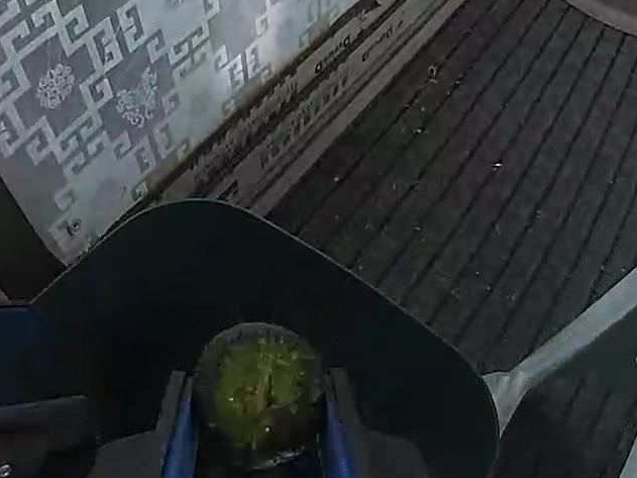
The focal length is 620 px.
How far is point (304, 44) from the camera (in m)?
0.59
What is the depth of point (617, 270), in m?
0.59
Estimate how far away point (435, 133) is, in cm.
70.6
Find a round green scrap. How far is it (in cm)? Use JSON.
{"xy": [257, 388], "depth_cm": 10.9}
